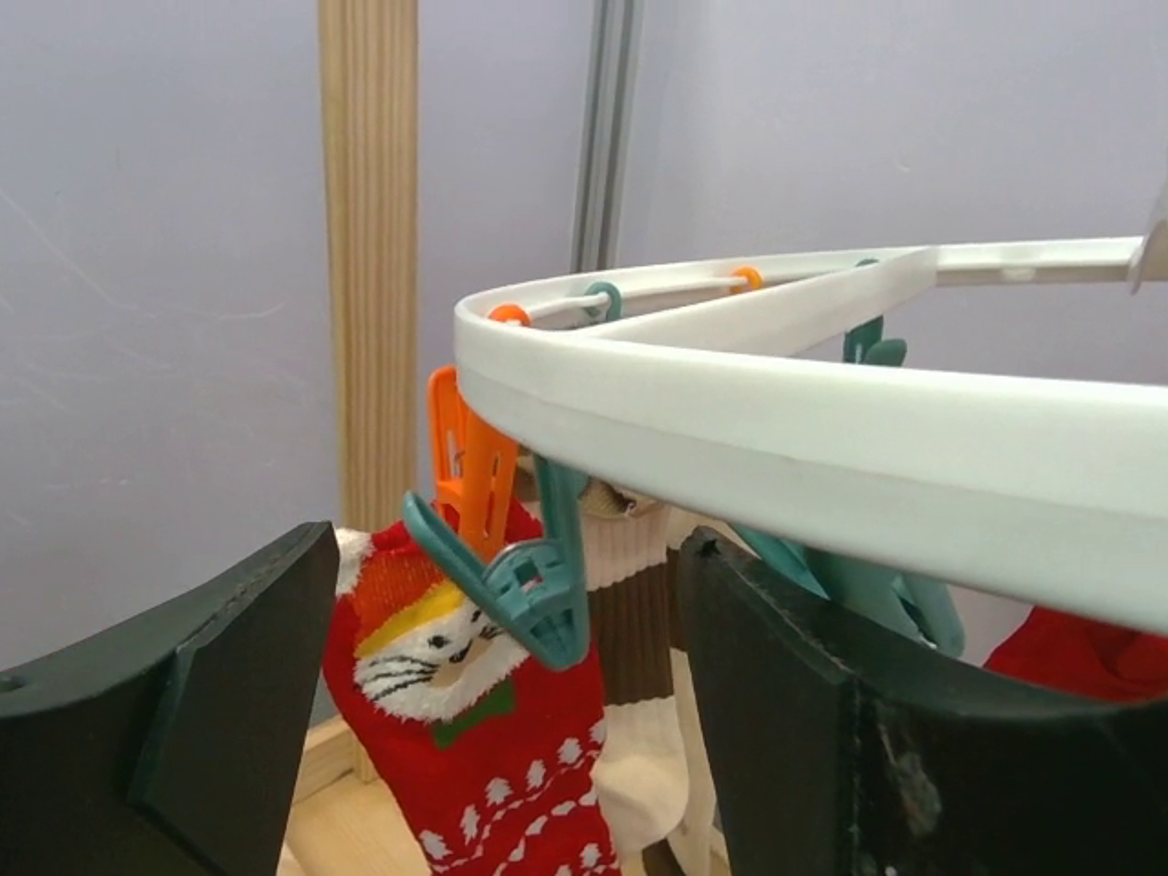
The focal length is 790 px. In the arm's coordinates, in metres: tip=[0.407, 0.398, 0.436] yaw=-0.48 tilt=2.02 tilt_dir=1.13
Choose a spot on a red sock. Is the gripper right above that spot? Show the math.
Red sock: pixel (479, 729)
Going straight down, the gripper lands at: (500, 543)
Gap right in the picture ≈ 0.002 m
Gap up in the picture ≈ 0.061 m, ignoring height (the point only appears below the landing spot because of the viewpoint)
Picture right, in the arm's axes = (cos(yaw), sin(yaw)) = (cos(-0.48), sin(-0.48)) = (0.887, -0.462)
Picture up, in the arm's axes = (-sin(yaw), cos(yaw)) = (0.462, 0.887)
Move = gap right * picture right + gap up * picture up = 0.002 * (0.887, -0.462) + 0.061 * (0.462, 0.887) = (0.030, 0.053) m
Target = tip + move = (0.407, 0.398) + (0.030, 0.053) = (0.437, 0.451) m
Length of the move = sqrt(0.030^2 + 0.053^2) = 0.061 m
Lined up (within 0.02 m)? 0.061 >= 0.02, so no
